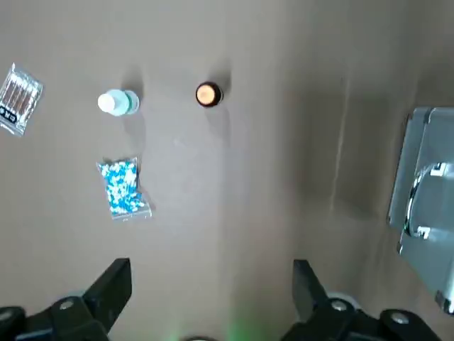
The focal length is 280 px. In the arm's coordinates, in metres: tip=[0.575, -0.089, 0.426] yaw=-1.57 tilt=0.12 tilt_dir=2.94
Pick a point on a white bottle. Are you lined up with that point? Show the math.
White bottle: at (117, 102)
Spot straight below the gripper: (232, 149)
Offset right in the picture ≈ -0.195 m
Offset up in the picture ≈ 0.096 m
Picture right, in the arm's axes = (cos(yaw), sin(yaw)) = (cos(-1.57), sin(-1.57)) = (0.001, -1.000)
Picture up, in the arm's axes = (-sin(yaw), cos(yaw)) = (1.000, 0.001)
Move = offset right * picture right + offset up * picture up = -0.195 * (0.001, -1.000) + 0.096 * (1.000, 0.001) = (0.096, 0.195) m
Goal = tip + move = (0.575, -0.089) + (0.096, 0.195) = (0.671, 0.106) m
Length of the move = sqrt(0.096^2 + 0.195^2) = 0.217 m
Lined up (within 0.02 m)? 0.217 >= 0.02, so no
